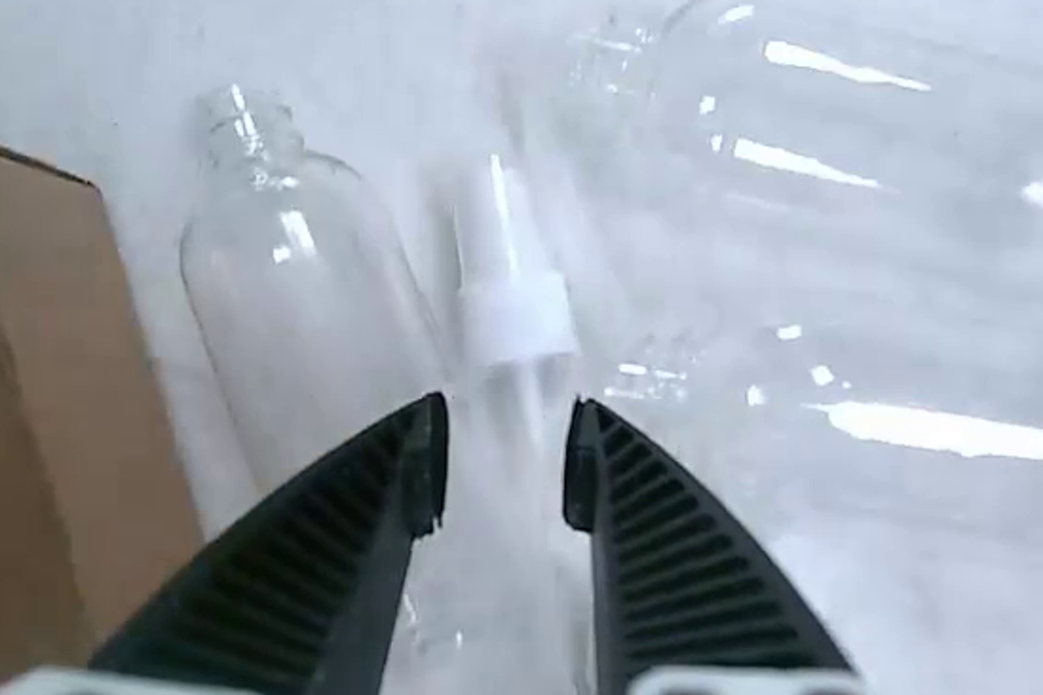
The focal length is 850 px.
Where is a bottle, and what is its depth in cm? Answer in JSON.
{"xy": [306, 300], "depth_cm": 18.7}
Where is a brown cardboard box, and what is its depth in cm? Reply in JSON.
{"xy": [2, 488], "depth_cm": 19.2}
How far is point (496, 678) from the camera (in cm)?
18.7
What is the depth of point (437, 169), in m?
0.19
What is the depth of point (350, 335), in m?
0.19
